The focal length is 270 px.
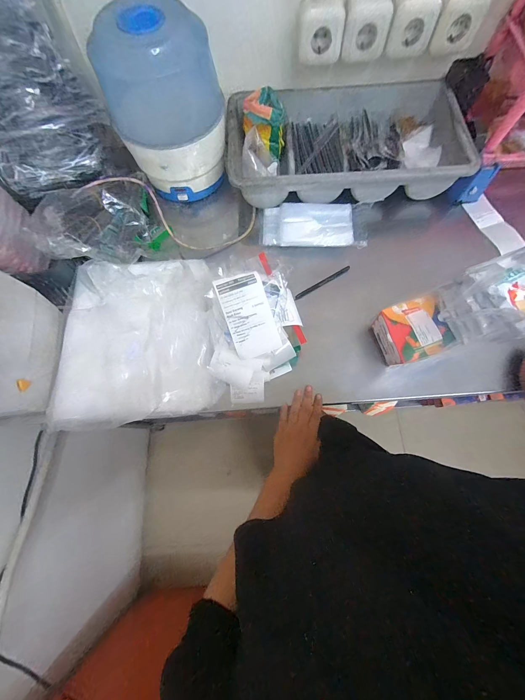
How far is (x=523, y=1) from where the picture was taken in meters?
0.481

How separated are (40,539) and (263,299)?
816 mm

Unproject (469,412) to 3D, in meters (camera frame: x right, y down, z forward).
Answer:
(0.674, 0.202, 0.884)

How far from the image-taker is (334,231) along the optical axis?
0.570m

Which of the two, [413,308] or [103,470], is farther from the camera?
[103,470]

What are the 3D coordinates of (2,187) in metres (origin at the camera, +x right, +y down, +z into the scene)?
(-0.484, -0.302, 0.505)

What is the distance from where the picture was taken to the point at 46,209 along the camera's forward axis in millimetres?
476

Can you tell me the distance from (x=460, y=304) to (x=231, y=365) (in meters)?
0.383

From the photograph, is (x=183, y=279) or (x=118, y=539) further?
(x=118, y=539)

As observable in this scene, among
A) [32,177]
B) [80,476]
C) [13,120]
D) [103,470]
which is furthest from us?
[103,470]

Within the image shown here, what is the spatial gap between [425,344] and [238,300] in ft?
1.064

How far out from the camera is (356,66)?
0.554 meters

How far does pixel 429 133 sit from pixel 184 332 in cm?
71.2

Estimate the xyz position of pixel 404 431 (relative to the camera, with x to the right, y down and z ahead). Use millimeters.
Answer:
(548, 315, 1044)

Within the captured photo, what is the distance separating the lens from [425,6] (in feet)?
1.535

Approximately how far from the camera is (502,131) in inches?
21.63

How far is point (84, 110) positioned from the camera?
497 mm

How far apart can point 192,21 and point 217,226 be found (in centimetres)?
33.6

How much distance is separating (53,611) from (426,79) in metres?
1.534

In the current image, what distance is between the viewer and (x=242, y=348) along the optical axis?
47.1 centimetres

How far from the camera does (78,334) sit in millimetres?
509

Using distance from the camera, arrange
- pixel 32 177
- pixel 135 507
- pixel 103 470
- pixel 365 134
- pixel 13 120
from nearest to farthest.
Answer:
1. pixel 13 120
2. pixel 32 177
3. pixel 365 134
4. pixel 103 470
5. pixel 135 507

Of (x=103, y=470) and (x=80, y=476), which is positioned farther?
(x=103, y=470)
